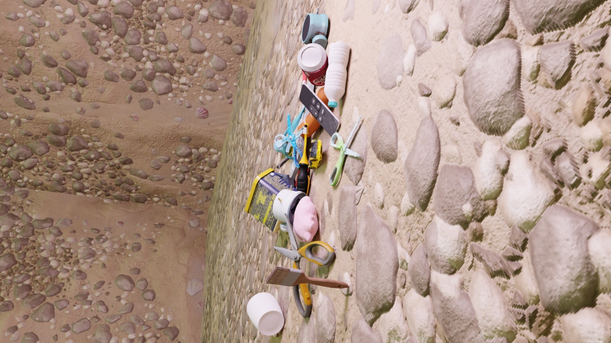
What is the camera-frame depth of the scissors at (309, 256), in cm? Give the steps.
Edges: (332, 247), (302, 316)
Actual span across the line of sight ≈ 15.7 cm
Span in the image = √((332 − 302)² + (316 − 247)²) = 75 px
Focal length ≈ 440 px
Depth = focal length × actual span / span in the image = 440 × 15.7 / 75 = 92.1 cm
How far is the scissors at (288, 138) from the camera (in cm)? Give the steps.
Edges: (302, 109), (299, 167)
Actual span across the line of sight ≈ 14.3 cm
Span in the image = √((302 − 299)² + (167 − 109)²) = 58 px
Depth = focal length × actual span / span in the image = 440 × 14.3 / 58 = 108.5 cm
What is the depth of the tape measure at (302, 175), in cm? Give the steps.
Edges: (303, 164), (300, 190)
Actual span across the line of sight ≈ 6.4 cm
Span in the image = √((303 − 300)² + (190 − 164)²) = 26 px
Depth = focal length × actual span / span in the image = 440 × 6.4 / 26 = 108.3 cm
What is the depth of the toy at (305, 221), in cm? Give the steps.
Edges: (306, 195), (306, 242)
Actual span across the line of sight ≈ 10.1 cm
Span in the image = 242 − 195 = 47 px
Depth = focal length × actual span / span in the image = 440 × 10.1 / 47 = 94.6 cm
